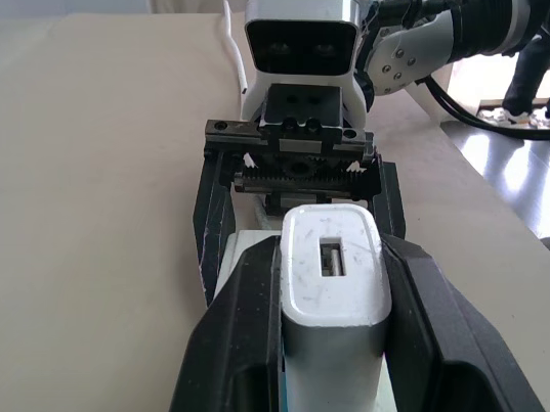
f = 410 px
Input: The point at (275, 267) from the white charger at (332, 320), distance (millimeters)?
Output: 16 millimetres
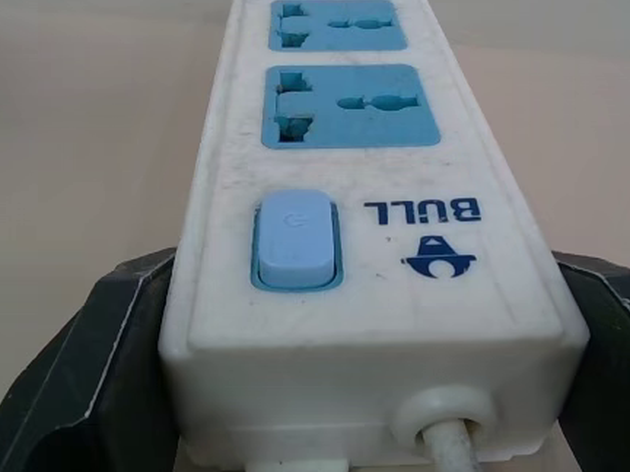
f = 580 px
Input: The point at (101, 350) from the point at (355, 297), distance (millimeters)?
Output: 31 millimetres
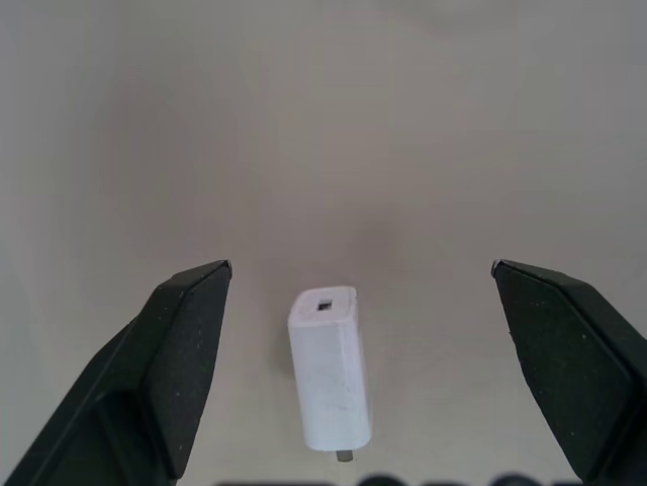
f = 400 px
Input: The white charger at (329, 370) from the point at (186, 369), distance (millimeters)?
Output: 79 millimetres
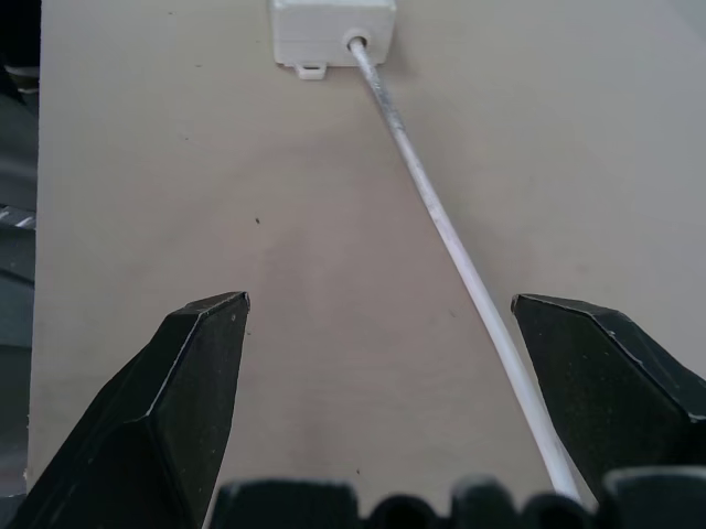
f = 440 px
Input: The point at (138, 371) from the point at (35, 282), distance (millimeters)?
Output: 122 millimetres
